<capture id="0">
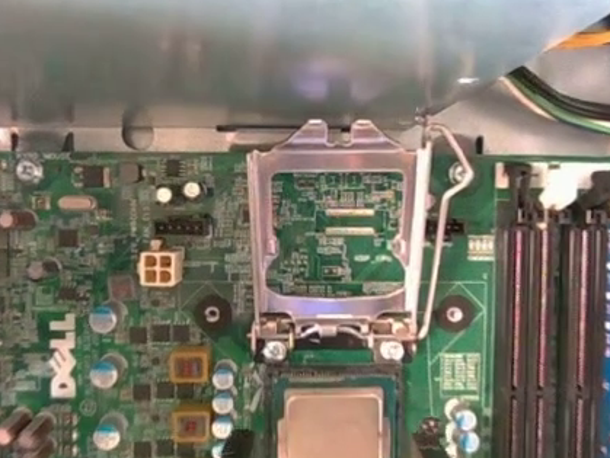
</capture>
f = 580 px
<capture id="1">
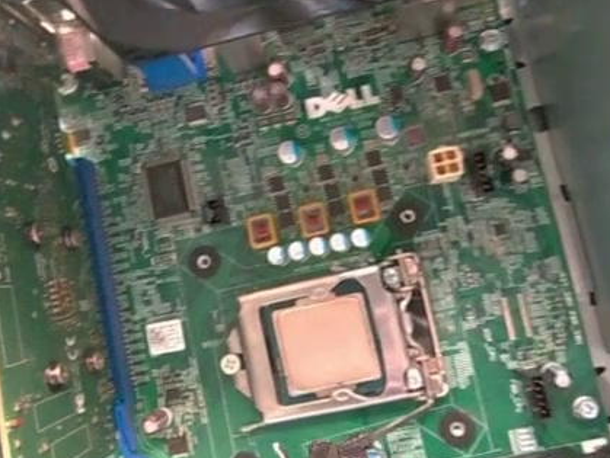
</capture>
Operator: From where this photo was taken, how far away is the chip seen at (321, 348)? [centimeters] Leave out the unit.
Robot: 19.9
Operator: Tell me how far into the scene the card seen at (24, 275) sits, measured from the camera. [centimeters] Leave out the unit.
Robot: 16.0
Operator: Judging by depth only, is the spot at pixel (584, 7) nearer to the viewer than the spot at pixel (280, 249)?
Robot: yes
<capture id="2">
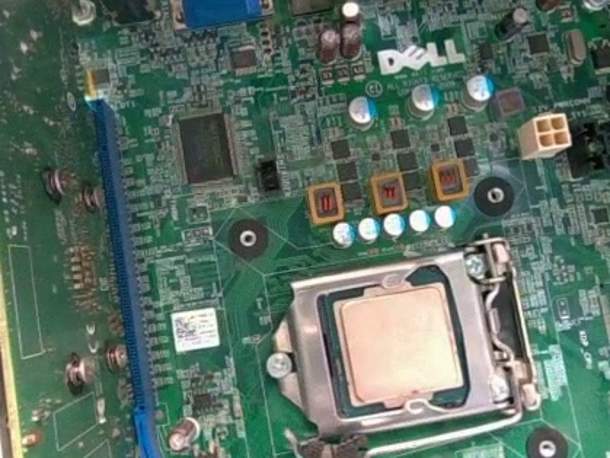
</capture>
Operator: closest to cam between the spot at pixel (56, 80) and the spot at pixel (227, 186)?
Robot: spot at pixel (56, 80)
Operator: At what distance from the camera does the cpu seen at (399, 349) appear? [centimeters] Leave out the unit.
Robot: 16.4
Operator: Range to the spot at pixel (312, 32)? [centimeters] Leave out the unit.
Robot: 17.8
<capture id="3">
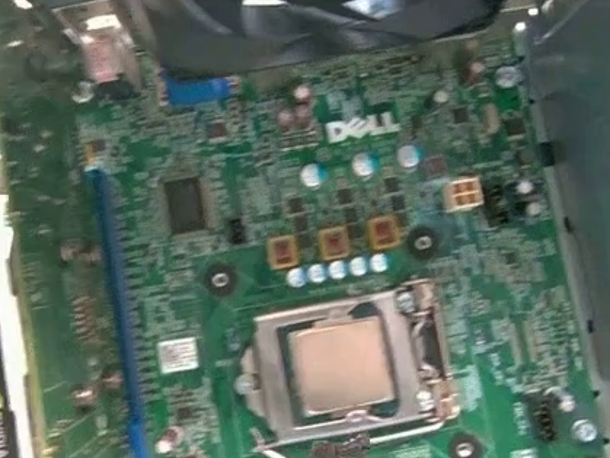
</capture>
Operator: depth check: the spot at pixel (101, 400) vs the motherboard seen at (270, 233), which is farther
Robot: motherboard seen at (270, 233)
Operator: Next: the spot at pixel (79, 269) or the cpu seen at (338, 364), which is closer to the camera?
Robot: spot at pixel (79, 269)
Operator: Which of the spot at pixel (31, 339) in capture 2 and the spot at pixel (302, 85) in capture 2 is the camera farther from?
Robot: spot at pixel (302, 85) in capture 2
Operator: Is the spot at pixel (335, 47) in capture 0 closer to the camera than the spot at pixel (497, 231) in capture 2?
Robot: yes
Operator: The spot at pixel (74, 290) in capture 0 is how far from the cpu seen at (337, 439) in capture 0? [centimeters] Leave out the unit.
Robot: 9.2
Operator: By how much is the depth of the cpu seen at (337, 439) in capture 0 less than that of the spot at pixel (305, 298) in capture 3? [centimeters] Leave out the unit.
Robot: 3.4
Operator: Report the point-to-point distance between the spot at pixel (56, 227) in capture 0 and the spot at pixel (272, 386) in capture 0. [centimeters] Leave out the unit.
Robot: 8.3
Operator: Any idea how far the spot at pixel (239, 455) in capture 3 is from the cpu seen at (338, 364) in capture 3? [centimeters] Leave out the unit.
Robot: 4.9
